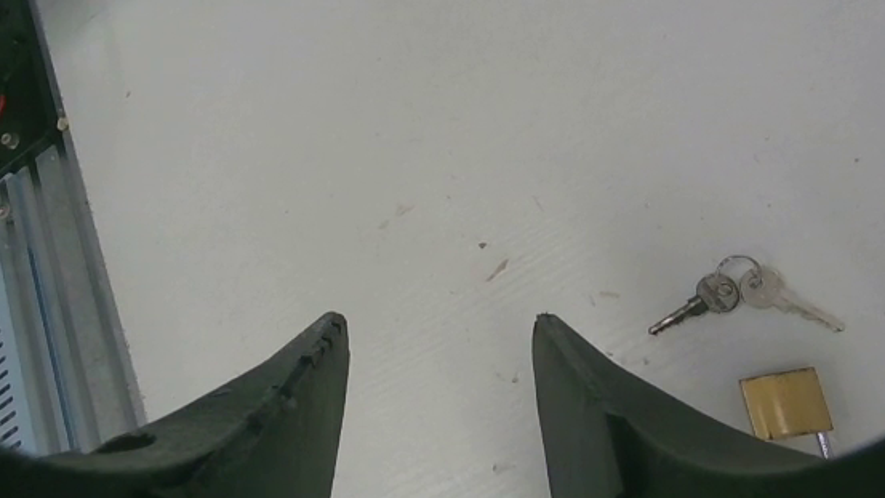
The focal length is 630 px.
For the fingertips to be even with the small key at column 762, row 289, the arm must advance 84 mm.
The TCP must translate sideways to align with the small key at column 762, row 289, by 143 mm to the right.
